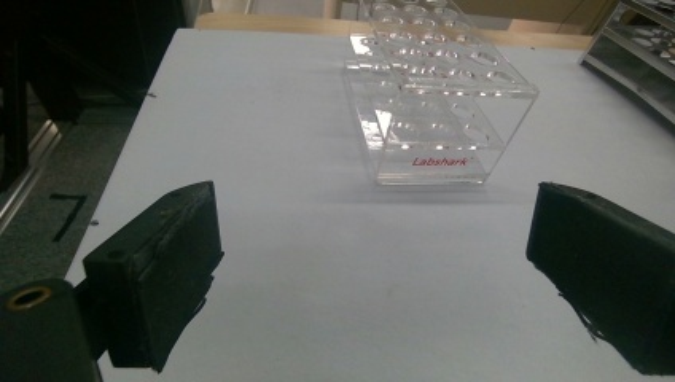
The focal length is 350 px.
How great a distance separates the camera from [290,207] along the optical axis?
20.4 cm

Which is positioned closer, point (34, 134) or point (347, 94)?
point (347, 94)

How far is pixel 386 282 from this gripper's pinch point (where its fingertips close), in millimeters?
81

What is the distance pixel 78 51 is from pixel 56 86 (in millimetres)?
137

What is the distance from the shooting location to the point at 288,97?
0.28 m

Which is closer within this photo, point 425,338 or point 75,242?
point 425,338

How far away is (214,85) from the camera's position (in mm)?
285

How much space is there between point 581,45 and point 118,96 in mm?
1340

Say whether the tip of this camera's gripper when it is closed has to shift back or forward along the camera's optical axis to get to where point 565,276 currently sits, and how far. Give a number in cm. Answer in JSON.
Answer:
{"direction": "back", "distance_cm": 2.8}

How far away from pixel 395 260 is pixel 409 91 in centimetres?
8.9

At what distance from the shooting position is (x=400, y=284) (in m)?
0.18

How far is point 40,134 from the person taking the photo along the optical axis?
3.697 feet

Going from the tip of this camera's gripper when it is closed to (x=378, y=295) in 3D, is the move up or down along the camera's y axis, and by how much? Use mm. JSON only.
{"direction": "down", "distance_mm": 50}

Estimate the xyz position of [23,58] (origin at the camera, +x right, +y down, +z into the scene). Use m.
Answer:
(-0.921, -0.391, 1.008)

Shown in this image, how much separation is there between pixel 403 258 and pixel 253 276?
80 millimetres

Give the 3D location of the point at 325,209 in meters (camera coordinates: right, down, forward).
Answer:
(-0.007, 0.011, 0.207)

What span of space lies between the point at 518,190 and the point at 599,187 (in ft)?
0.22

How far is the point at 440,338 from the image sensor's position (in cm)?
16.1

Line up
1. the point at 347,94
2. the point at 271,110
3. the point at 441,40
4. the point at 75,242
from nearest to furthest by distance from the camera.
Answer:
the point at 441,40 < the point at 271,110 < the point at 347,94 < the point at 75,242

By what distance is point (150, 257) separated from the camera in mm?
63

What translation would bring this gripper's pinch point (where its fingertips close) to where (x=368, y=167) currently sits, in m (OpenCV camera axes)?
(0.012, -0.018, 0.125)

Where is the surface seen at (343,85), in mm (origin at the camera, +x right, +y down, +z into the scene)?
(5, -94, 307)

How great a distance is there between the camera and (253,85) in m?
0.29

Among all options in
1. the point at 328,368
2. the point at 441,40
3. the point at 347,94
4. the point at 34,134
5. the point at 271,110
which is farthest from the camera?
the point at 34,134

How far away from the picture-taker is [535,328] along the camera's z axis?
0.17 metres

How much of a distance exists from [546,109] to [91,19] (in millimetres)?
1287

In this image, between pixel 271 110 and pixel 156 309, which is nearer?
pixel 156 309
